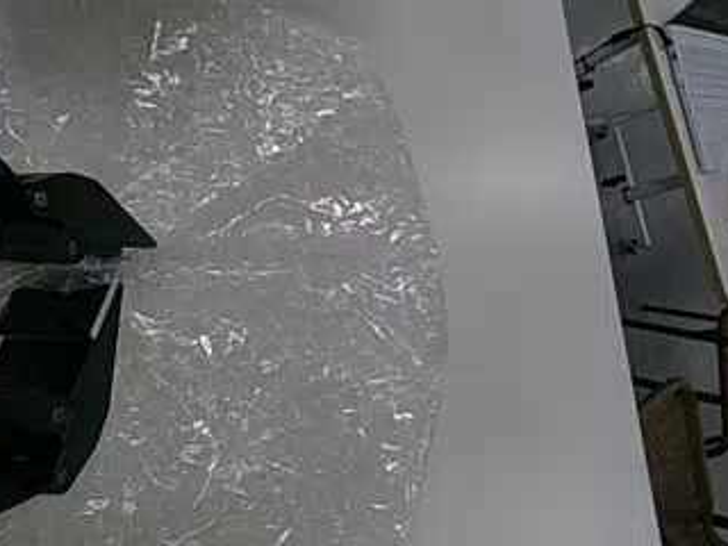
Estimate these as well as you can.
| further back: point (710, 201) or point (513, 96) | point (710, 201) |
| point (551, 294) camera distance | 35.8 cm |
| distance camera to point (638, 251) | 194.9 cm |
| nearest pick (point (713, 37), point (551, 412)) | point (551, 412) |
